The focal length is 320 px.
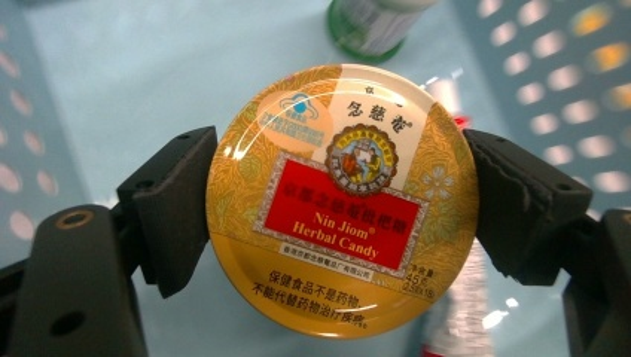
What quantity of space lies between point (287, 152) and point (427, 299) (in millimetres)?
49

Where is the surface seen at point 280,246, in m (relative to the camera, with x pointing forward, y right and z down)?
(0.075, -0.008, 0.016)

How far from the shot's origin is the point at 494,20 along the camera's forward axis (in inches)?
5.79

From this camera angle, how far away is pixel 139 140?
0.138m

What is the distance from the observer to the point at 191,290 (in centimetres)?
13.4

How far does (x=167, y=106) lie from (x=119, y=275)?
0.350 feet

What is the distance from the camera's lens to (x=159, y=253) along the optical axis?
0.067 metres

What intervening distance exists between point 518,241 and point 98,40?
0.172 metres

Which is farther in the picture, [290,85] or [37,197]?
[37,197]

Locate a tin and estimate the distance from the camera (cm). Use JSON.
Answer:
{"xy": [338, 197], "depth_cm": 7.6}

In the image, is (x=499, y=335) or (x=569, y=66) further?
(x=499, y=335)

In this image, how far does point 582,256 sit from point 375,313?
0.144 ft

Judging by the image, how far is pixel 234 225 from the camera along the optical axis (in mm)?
75

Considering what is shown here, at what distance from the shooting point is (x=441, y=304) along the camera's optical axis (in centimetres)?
13.1

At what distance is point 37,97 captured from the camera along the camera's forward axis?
12.6 cm

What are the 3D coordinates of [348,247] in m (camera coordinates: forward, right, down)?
(0.076, 0.008, 0.016)

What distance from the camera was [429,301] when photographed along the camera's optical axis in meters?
0.079

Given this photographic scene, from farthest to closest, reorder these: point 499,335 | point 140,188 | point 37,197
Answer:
point 499,335, point 37,197, point 140,188
